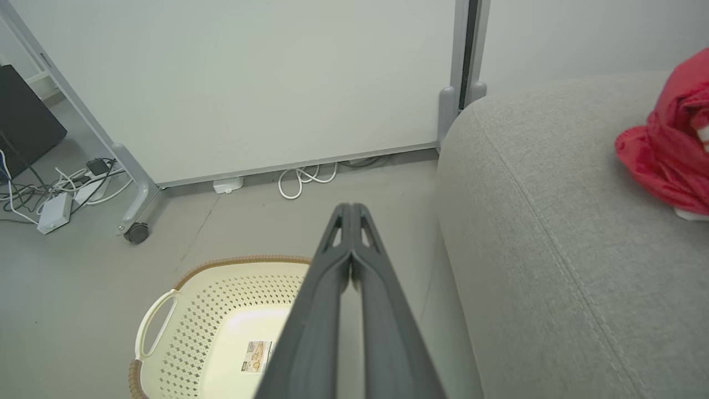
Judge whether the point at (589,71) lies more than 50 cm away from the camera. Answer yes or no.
Yes
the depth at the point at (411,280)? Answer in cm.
The depth is 57.8 cm.
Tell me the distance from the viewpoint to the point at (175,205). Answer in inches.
Estimated at 35.4 in.
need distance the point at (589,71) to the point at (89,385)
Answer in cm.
Straight line: 134.4 cm.
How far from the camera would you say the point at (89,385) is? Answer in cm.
Roughly 51.5 cm from the viewpoint.
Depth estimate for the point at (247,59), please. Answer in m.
Approximately 0.629 m.
